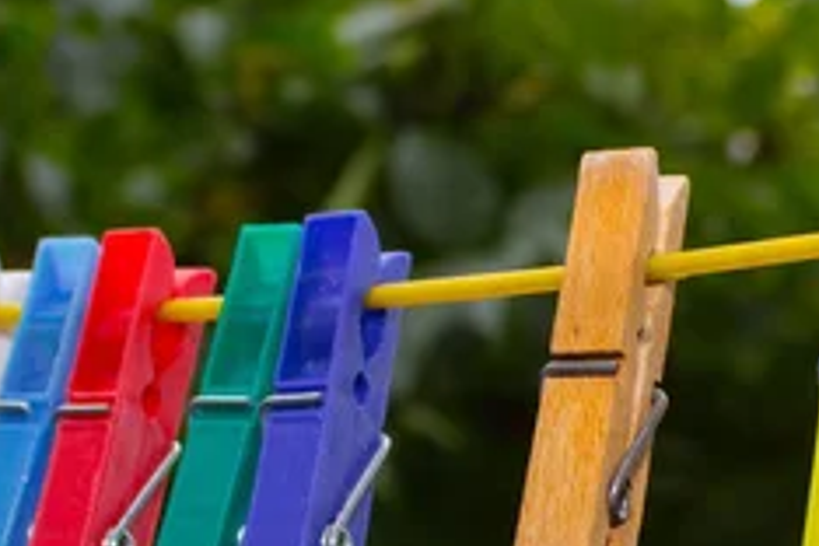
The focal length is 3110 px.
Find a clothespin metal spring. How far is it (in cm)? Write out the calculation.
Location: (638, 439)
Edges: (589, 355), (624, 523)
Apparent span = √((624 − 589)² + (523 − 355)²) = 172 px
Actual span ≈ 2.1 cm
Depth = focal length × actual span / apparent span = 3110 × 2.1 / 172 = 38.0 cm
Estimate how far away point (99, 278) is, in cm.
42.2
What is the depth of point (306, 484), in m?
0.393
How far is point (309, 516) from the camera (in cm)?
39.1
